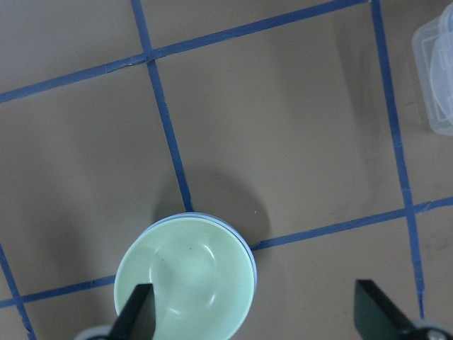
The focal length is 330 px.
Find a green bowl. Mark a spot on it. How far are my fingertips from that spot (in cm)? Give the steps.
Where the fingertips would meet: at (252, 288), depth ≈ 16.0 cm
Green bowl: at (197, 262), depth ≈ 38.2 cm
Forward = object depth - fingertip depth = 38.2 - 16.0 = 22.2 cm
Right of the fingertips ≈ -4.8 cm
Down from the fingertips ≈ 4.9 cm
Straight-line distance = √(forward² + right² + down²) = √(22.2² + (-4.8)² + 4.9²) = 23.2 cm
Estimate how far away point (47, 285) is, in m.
0.406
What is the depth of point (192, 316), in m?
0.363
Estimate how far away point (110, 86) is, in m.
0.366
